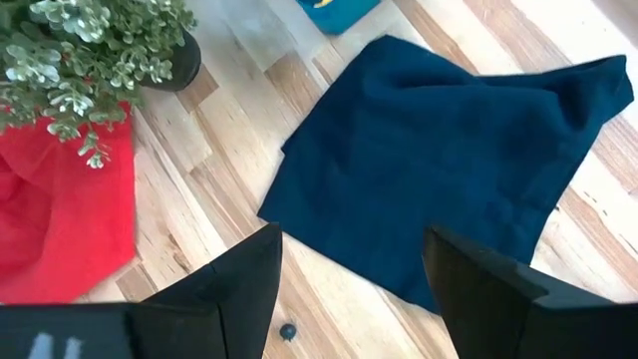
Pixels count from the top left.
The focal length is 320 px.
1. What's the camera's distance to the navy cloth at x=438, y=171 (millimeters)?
272 mm
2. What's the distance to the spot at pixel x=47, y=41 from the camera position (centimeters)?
17.8 cm
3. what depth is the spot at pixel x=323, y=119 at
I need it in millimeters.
288 mm
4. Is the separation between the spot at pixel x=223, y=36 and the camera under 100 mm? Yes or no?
No
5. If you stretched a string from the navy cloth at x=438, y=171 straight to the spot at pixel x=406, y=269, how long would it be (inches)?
3.5 in
